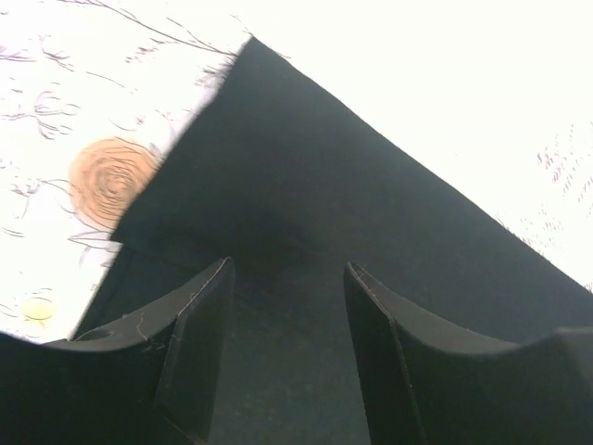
**How far is it, along the gripper's heading, from the fingertips to the black cloth at (279, 183)? A rough figure will do.**
0.04 meters

